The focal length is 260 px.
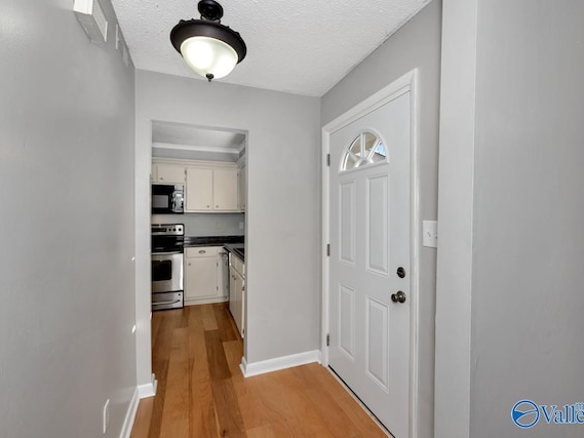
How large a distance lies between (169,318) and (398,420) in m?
2.87

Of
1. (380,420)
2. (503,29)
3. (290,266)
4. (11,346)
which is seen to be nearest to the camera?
(11,346)

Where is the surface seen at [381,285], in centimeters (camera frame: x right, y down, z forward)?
(57, 43, 168)

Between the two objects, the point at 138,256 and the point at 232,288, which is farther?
the point at 232,288

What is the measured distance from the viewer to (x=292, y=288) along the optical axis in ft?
7.60

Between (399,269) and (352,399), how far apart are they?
1116 mm

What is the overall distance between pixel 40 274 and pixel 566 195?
198 cm

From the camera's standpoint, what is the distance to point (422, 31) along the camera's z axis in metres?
1.36

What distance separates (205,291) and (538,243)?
379 cm

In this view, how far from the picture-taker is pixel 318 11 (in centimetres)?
136

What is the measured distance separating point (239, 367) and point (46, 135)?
7.22 ft

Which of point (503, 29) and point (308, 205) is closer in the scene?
point (503, 29)

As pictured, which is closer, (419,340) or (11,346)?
(11,346)

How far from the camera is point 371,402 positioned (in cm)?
176

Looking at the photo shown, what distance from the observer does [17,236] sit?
0.62m

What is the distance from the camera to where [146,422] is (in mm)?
1672

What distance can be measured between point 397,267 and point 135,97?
7.01 feet

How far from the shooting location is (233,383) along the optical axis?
6.81ft

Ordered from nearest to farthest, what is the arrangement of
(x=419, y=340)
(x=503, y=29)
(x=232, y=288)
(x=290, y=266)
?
(x=503, y=29) → (x=419, y=340) → (x=290, y=266) → (x=232, y=288)

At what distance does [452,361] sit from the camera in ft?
3.45

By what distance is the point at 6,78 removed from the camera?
568 mm

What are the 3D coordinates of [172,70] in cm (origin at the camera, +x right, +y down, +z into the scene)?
(-88, -110, 192)

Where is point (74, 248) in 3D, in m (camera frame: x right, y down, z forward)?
(-0.77, 0.11, 0.92)
